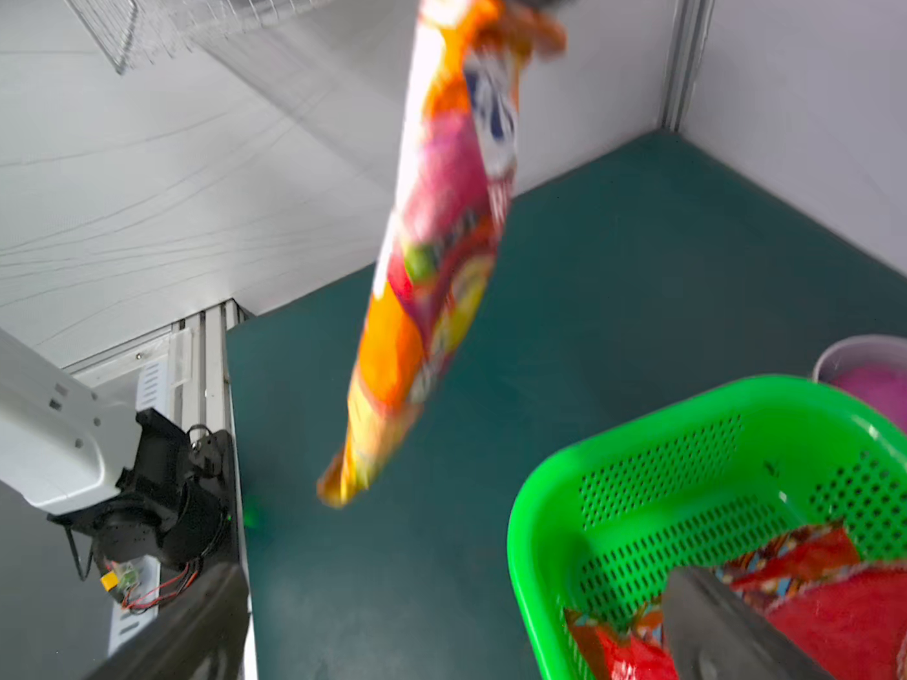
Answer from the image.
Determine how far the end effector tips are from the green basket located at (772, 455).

Roughly 14.4 inches.

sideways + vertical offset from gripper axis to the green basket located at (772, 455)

10.2 inches right, 5.6 inches down.

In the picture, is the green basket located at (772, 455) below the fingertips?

No.

